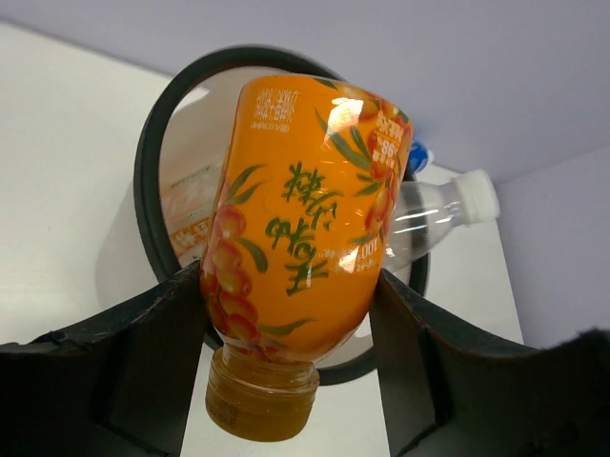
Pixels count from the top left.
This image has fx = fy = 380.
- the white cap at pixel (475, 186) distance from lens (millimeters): 233
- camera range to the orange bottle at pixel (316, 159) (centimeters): 10.4
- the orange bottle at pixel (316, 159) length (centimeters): 10.9
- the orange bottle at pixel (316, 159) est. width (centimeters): 5.4
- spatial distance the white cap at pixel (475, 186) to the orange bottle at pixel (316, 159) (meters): 0.165
